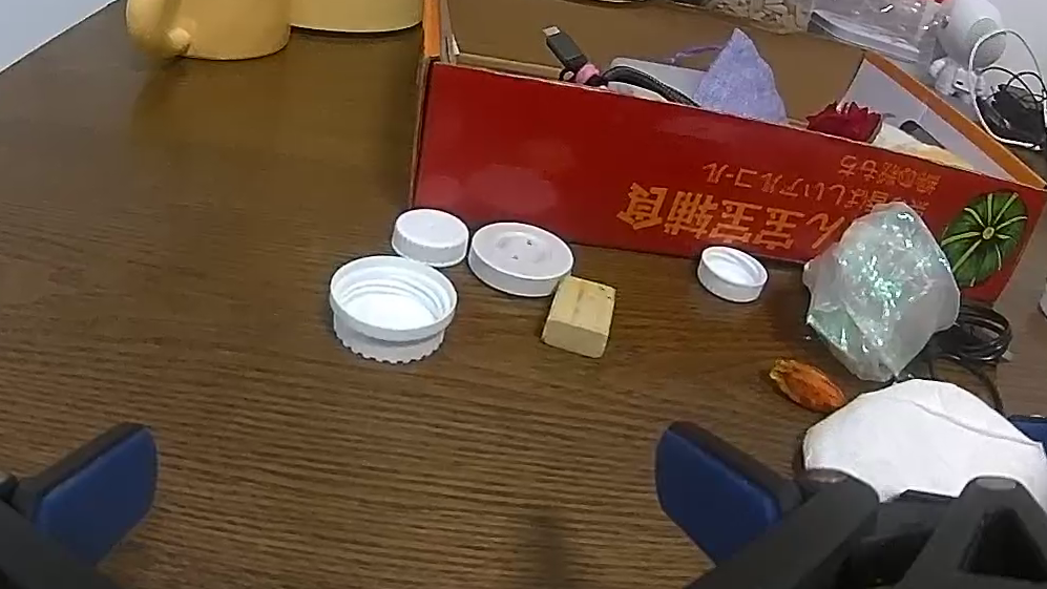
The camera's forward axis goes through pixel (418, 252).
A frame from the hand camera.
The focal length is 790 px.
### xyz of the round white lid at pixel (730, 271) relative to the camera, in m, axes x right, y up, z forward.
(0.136, -0.015, 0.310)

